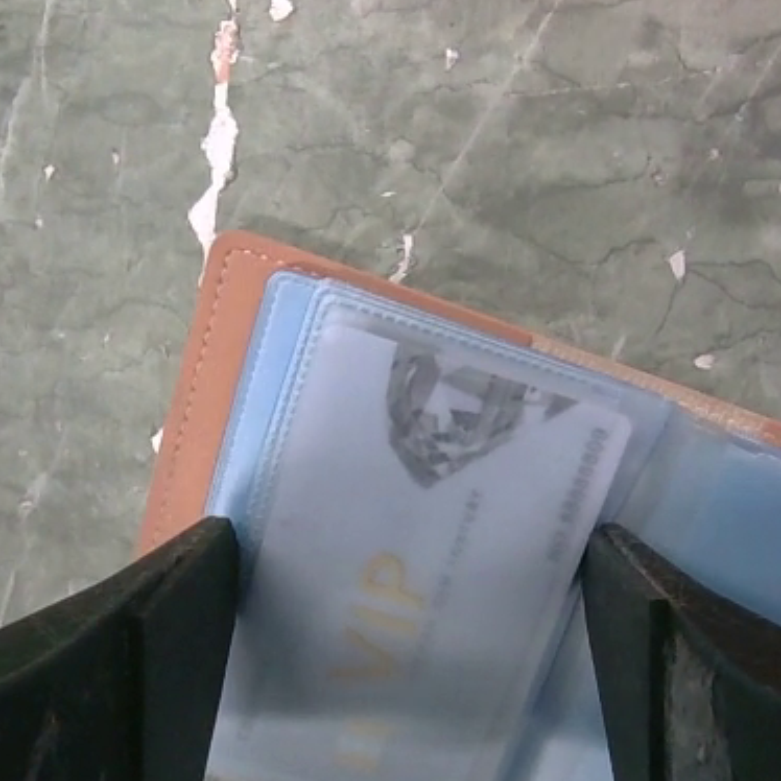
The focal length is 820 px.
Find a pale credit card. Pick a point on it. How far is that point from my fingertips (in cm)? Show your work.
Where the fingertips would meet: pixel (428, 534), depth: about 14.9 cm
Pale credit card: pixel (437, 493), depth: about 13.8 cm
Forward = object depth - fingertip depth = 13.8 - 14.9 = -1.1 cm
Right of the fingertips: about 0.2 cm
Down from the fingertips: about -0.8 cm
Distance = sqrt(forward^2 + right^2 + down^2) = sqrt((-1.1)^2 + 0.2^2 + (-0.8)^2) = 1.4 cm
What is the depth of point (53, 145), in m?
0.150
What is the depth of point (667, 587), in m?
0.108
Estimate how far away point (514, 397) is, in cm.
13.3
